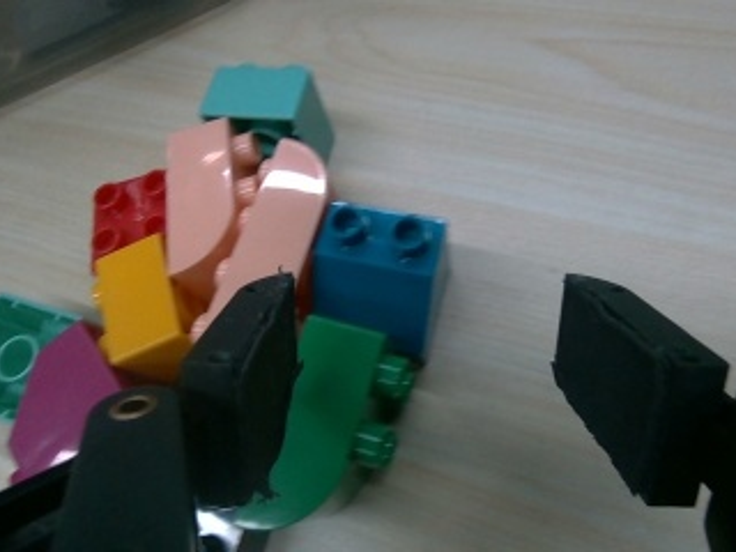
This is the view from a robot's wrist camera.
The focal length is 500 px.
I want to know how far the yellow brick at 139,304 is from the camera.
Around 13.0 cm
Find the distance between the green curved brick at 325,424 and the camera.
Around 11.4 cm
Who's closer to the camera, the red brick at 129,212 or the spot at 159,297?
The spot at 159,297
